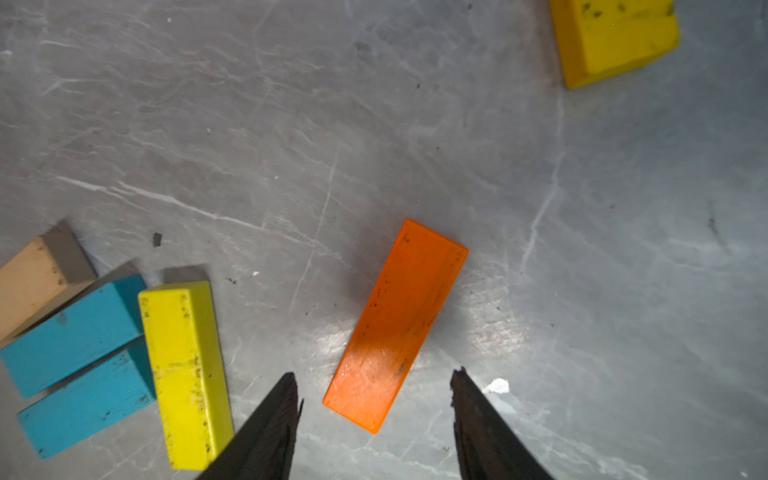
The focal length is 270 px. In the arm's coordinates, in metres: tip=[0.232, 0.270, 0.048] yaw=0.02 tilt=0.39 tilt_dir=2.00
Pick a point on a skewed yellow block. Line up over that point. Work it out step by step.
Skewed yellow block: at (177, 305)
Going straight down, the gripper lands at: (386, 353)
Offset right in the picture ~ -0.101 m
Offset up in the picture ~ 0.014 m
Picture right, in the arm's axes = (cos(yaw), sin(yaw)) = (cos(0.02), sin(0.02)) = (1.000, 0.020)
Picture up, in the arm's axes = (-sin(yaw), cos(yaw)) = (-0.020, 1.000)
Move = offset right * picture right + offset up * picture up = -0.101 * (1.000, 0.020) + 0.014 * (-0.020, 1.000) = (-0.101, 0.012) m
Goal = tip + move = (0.232, 0.270) + (-0.101, 0.012) = (0.131, 0.282) m
Length of the move = sqrt((-0.101)**2 + 0.012**2) = 0.102 m
Lined up to begin with (within 0.02 m)? 0.102 >= 0.02, so no
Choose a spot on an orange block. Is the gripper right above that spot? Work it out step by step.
Orange block: at (422, 267)
Going straight down, the gripper lands at: (386, 353)
Offset right in the picture ~ 0.015 m
Offset up in the picture ~ 0.036 m
Picture right, in the arm's axes = (cos(yaw), sin(yaw)) = (cos(0.02), sin(0.02)) = (1.000, 0.020)
Picture up, in the arm's axes = (-sin(yaw), cos(yaw)) = (-0.020, 1.000)
Move = offset right * picture right + offset up * picture up = 0.015 * (1.000, 0.020) + 0.036 * (-0.020, 1.000) = (0.014, 0.036) m
Goal = tip + move = (0.232, 0.270) + (0.014, 0.036) = (0.246, 0.306) m
Length of the move = sqrt(0.014**2 + 0.036**2) = 0.039 m
Lined up (within 0.02 m)? 0.039 >= 0.02, so no
